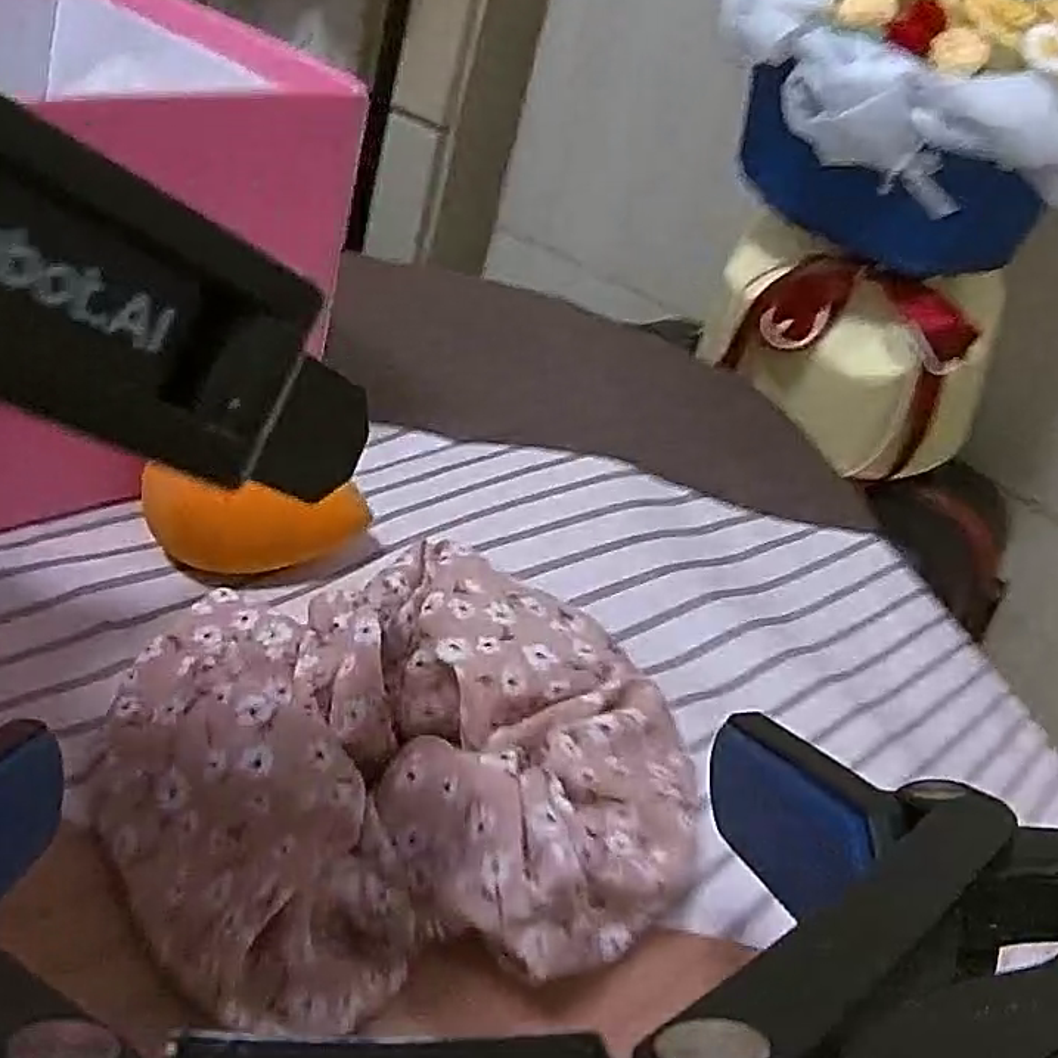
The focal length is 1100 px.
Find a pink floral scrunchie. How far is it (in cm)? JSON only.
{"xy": [397, 769], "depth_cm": 18.1}
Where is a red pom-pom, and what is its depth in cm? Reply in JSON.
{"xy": [922, 22], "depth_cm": 49.2}
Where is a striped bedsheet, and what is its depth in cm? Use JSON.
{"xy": [815, 629], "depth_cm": 31.1}
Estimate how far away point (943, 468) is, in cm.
70.8
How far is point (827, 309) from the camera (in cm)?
62.6
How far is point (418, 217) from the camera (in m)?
1.242
